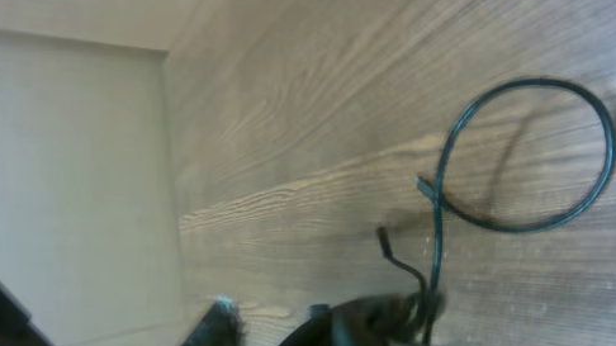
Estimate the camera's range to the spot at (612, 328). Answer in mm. 239 millimeters
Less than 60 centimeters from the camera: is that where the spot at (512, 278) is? yep
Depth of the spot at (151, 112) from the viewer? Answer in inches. 37.8 inches
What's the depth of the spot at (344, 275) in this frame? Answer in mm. 440 millimeters
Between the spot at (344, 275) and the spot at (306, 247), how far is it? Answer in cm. 7.4 centimeters
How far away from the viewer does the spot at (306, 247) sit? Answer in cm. 49.9 centimeters
